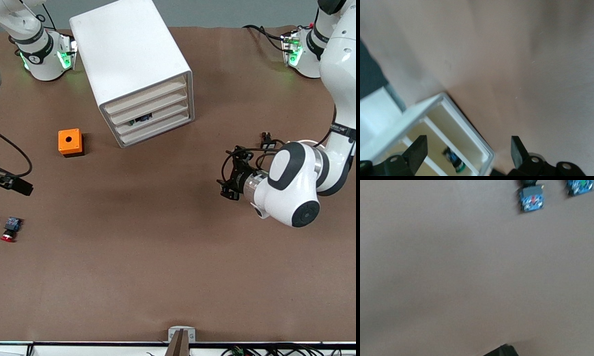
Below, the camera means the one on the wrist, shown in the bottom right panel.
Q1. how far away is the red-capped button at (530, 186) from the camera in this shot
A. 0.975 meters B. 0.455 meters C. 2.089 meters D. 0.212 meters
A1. B

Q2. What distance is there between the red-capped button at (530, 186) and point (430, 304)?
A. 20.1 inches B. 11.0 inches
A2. B

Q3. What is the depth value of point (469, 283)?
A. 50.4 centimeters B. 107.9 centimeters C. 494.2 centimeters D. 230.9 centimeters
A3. A

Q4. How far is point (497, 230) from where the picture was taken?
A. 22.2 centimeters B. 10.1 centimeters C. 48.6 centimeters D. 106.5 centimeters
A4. C

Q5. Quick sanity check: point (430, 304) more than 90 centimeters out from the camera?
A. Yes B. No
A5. B

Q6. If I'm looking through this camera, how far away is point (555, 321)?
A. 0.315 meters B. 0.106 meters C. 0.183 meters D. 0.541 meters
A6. D

